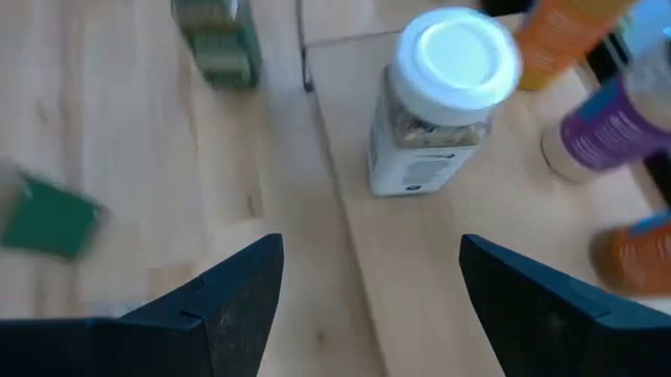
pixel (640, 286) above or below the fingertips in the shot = below
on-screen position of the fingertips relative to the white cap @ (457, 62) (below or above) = below
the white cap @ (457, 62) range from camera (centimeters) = 12.0
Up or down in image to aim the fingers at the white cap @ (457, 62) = up
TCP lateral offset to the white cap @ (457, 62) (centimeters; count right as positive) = 3.0
